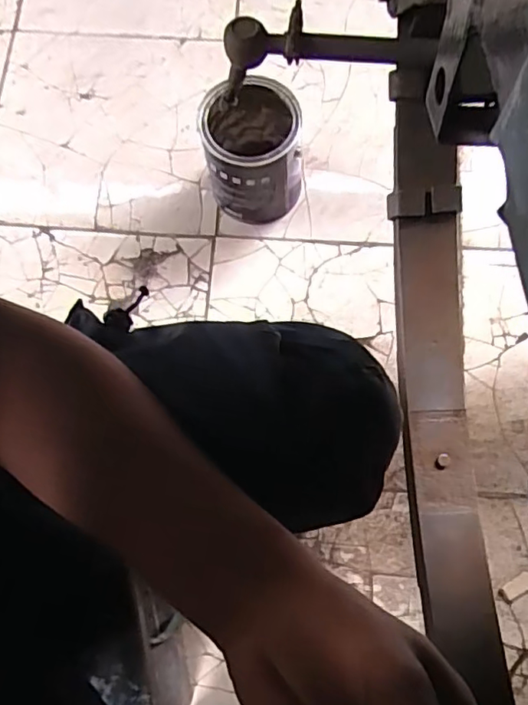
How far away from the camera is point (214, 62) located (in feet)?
3.22

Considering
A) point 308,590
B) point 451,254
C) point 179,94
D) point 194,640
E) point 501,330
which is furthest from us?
point 179,94

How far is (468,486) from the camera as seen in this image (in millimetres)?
538

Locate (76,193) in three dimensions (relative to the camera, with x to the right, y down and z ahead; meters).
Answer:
(-0.300, -0.253, 0.942)

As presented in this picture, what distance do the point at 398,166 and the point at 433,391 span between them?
23.6cm

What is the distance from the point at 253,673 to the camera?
0.23 metres

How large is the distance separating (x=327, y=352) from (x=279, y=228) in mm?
606

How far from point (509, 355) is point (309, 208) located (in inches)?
15.88

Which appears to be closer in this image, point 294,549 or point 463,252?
point 294,549

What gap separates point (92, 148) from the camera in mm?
964

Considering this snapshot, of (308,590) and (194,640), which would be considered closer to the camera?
(308,590)

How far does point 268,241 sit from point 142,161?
246 millimetres

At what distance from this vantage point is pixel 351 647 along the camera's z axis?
197mm

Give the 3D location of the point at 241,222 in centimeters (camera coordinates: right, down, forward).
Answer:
(-3.4, -21.0, 93.7)

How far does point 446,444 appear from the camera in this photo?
553 mm

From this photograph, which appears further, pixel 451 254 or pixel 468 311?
pixel 468 311

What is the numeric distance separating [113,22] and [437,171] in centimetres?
75.0

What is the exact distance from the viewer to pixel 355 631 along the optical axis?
0.662 ft

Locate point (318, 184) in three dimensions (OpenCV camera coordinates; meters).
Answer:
(0.096, -0.286, 0.979)

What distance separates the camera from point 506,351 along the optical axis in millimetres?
846

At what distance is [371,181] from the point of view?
3.179 ft

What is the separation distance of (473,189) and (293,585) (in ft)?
3.18

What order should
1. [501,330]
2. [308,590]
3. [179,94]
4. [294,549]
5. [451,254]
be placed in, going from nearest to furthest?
[308,590] → [294,549] → [451,254] → [501,330] → [179,94]
